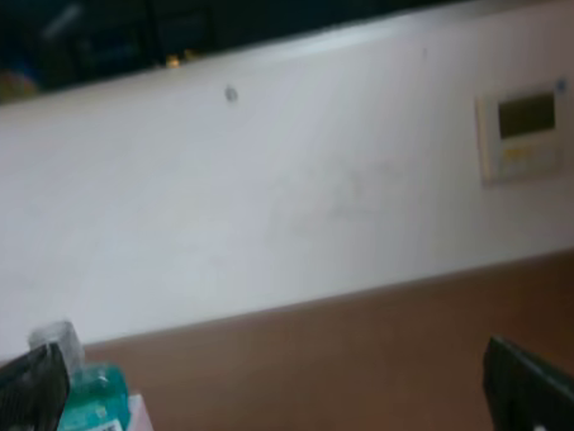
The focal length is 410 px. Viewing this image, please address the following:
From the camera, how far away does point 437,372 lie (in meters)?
0.447

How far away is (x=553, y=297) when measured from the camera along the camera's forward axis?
1.788ft

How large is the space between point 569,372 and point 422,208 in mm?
284

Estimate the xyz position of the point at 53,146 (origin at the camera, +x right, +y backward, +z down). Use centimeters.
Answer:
(-33.7, -57.3, -10.0)

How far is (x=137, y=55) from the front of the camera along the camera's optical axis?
1.847 feet

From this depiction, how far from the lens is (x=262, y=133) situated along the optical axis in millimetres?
592

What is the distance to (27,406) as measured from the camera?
7.7 cm

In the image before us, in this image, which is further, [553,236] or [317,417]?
[553,236]

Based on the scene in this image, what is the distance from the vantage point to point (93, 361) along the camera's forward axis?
598 mm

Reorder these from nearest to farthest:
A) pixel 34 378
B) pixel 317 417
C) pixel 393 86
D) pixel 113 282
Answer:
pixel 34 378 → pixel 317 417 → pixel 393 86 → pixel 113 282

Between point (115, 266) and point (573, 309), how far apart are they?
61.9 centimetres

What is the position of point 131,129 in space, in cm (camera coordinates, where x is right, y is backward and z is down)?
(-22.4, -57.6, -12.3)

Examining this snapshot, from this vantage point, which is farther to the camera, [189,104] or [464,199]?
[464,199]

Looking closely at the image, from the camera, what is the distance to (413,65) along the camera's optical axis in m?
0.582

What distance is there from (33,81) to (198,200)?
287 millimetres

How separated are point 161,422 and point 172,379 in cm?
7.9

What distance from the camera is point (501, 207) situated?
0.642 meters

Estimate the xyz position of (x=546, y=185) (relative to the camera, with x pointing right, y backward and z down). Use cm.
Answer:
(39.1, -63.8, -4.5)

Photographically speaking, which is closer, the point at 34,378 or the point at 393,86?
the point at 34,378

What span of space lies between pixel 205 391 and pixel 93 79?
17.61 inches

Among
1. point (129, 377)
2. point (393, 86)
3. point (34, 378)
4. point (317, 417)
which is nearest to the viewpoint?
point (34, 378)

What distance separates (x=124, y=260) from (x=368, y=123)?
41.8cm

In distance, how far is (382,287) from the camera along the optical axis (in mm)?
662
